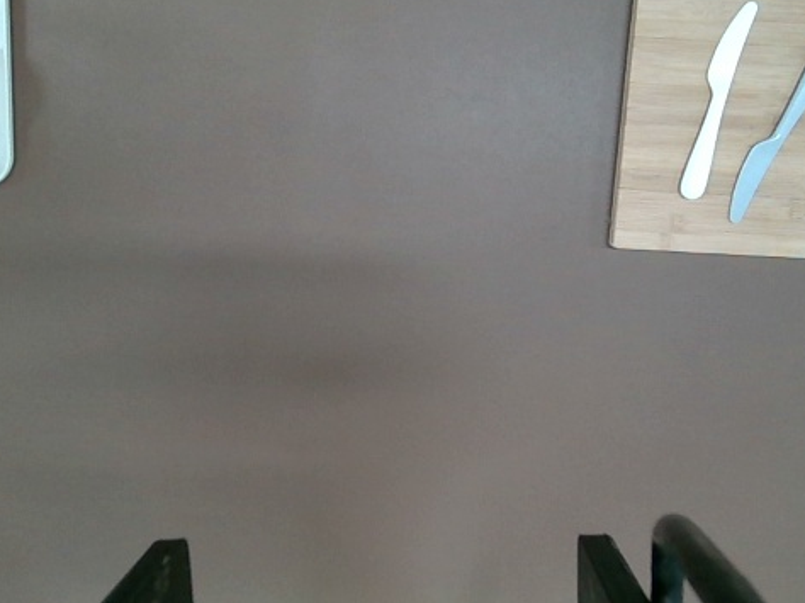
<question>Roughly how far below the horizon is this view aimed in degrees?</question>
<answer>78 degrees.</answer>
